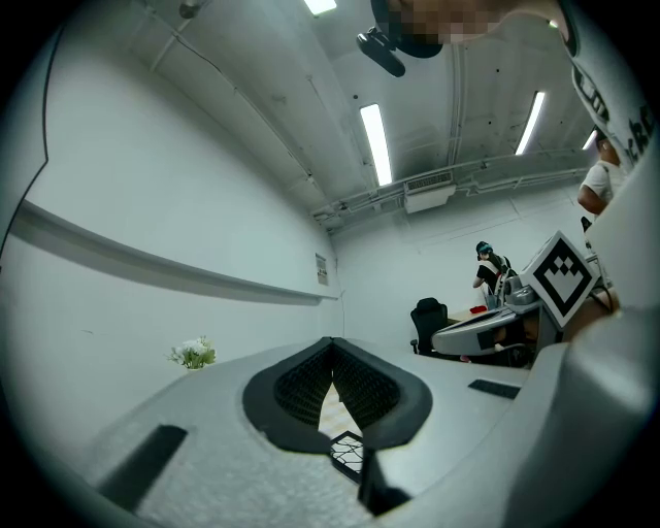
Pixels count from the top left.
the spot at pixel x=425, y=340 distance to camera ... 1.79 m
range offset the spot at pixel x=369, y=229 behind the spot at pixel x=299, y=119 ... 1.85 m
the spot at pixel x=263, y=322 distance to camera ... 1.45 m
